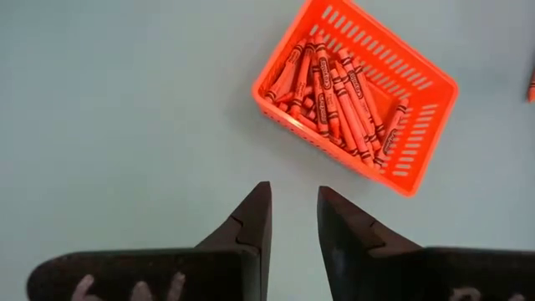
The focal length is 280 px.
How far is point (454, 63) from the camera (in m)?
0.304
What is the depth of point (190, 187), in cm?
22.5
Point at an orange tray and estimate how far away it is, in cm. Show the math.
Position in the image: (404, 76)
Endpoints: (281, 41), (438, 140)
Apparent size = √((438 − 281)² + (140 − 41)²) = 186 px
Actual size ≈ 14.9 cm
Distance = focal length × actual size / apparent size = 280 × 14.9 / 186 = 22.4 cm
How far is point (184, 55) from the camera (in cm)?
23.3
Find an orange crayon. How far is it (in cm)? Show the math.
Position in the image: (333, 118)
Endpoints: (318, 35), (336, 137)
Apparent size = √((336 − 318)² + (137 − 35)²) = 104 px
Actual size ≈ 9.3 cm
Distance = focal length × actual size / apparent size = 280 × 9.3 / 104 = 25.0 cm
